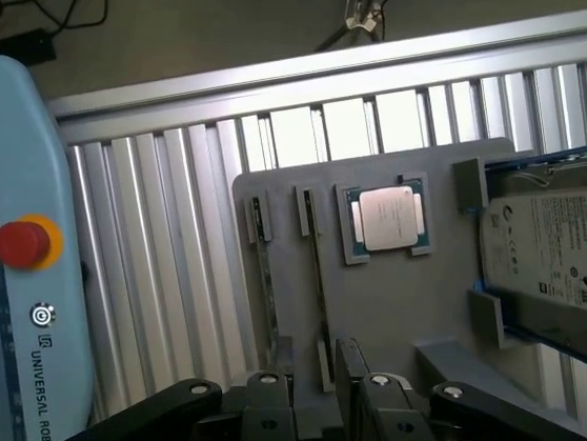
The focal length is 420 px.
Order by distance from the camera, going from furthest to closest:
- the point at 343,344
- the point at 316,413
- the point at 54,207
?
the point at 316,413 > the point at 54,207 > the point at 343,344

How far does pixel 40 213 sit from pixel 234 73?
0.541 feet

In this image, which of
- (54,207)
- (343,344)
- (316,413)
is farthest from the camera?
(316,413)

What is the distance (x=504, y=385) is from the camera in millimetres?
221

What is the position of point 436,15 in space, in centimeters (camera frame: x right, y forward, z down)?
(36.9, 109.8, -53.2)

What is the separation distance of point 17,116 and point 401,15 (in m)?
1.06

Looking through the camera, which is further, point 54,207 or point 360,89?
point 360,89

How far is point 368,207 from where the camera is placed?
0.953 feet

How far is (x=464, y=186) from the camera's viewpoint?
292 mm

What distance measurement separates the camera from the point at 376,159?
0.30 m

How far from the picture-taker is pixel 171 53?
1107 mm

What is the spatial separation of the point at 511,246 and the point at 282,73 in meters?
0.20

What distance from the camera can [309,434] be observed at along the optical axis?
27.1 cm

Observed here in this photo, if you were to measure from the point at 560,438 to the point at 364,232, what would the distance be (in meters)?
0.21

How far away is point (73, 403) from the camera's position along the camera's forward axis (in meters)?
0.27

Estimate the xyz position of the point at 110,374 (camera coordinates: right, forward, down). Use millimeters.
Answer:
(-140, 307, 118)

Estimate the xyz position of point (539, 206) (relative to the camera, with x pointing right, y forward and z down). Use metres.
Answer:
(0.135, 0.231, -0.007)

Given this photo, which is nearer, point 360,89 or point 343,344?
point 343,344

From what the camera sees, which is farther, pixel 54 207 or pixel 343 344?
pixel 54 207

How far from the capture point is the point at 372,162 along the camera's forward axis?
0.30 m

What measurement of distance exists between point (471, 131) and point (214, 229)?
8.09 inches

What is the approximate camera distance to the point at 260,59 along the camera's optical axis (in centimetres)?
110.9

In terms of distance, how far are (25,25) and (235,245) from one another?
3.842ft
